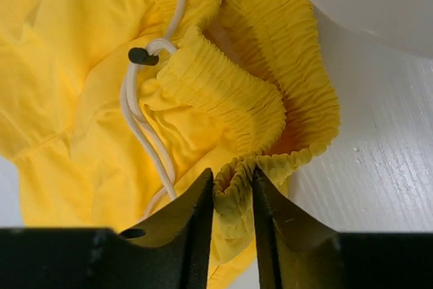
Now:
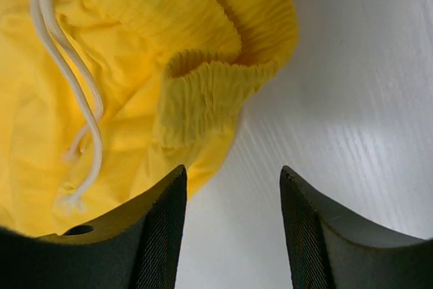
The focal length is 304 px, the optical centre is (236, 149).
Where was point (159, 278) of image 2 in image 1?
on the gripper
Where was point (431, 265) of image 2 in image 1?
on the gripper
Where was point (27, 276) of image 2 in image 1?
on the gripper
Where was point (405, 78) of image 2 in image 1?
out of view
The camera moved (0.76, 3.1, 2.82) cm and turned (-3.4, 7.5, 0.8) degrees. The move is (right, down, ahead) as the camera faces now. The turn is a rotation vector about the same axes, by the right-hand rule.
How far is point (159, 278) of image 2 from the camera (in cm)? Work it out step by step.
In image 1: it moves with the camera, so can't triangulate
Depth ≈ 9.9 cm
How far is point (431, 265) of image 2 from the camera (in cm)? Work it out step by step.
In image 1: it moves with the camera, so can't triangulate
Depth ≈ 3.9 cm
